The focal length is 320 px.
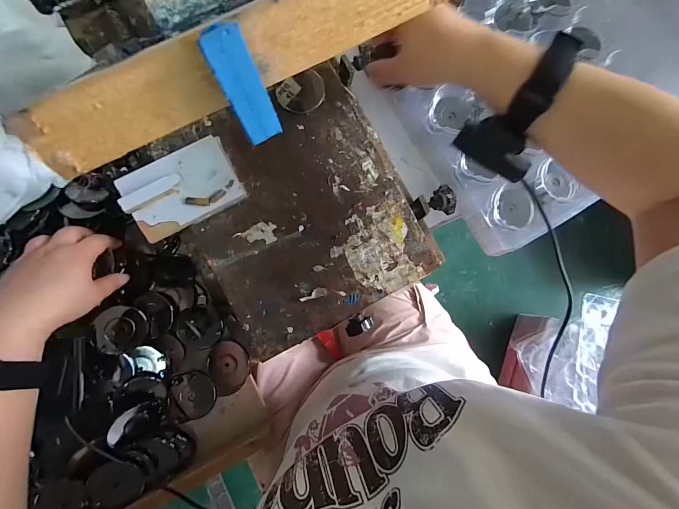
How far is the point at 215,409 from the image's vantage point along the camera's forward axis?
1.308ft

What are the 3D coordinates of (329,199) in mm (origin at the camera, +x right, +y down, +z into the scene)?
(-11, -64, 374)

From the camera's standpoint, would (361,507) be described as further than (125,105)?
Yes

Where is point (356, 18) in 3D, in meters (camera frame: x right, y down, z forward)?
(0.006, -0.092, 0.124)

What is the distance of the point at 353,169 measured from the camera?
37.9cm

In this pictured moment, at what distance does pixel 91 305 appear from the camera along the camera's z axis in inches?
12.54

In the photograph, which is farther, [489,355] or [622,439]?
[489,355]

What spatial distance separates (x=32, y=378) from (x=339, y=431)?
10.35 inches

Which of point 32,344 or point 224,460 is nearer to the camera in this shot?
point 32,344

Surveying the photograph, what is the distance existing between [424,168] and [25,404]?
0.487 m

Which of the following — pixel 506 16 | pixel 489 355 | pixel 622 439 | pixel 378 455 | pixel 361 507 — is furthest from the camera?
pixel 489 355

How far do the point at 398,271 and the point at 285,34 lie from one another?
0.289 metres

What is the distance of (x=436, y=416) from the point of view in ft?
0.789

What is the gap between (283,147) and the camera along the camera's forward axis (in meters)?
0.374

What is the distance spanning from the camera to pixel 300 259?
368mm

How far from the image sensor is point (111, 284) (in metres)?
0.352

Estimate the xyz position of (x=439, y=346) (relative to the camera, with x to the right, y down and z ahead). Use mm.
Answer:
(144, 133, 457)

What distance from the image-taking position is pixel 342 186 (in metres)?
0.377

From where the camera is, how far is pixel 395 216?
14.85 inches

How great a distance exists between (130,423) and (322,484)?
0.258 m

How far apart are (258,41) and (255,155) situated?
267 millimetres

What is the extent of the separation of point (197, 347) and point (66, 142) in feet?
1.111

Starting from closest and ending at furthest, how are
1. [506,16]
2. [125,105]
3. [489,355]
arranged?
1. [125,105]
2. [506,16]
3. [489,355]
